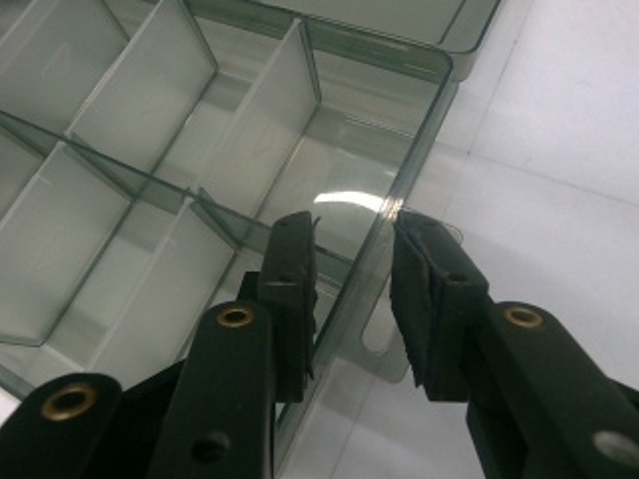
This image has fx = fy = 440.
lens-to-point (450, 68) distance - 114 mm
camera proximity point (586, 316) vs point (448, 304) - point (448, 304)
point (30, 256) depth value - 133 mm
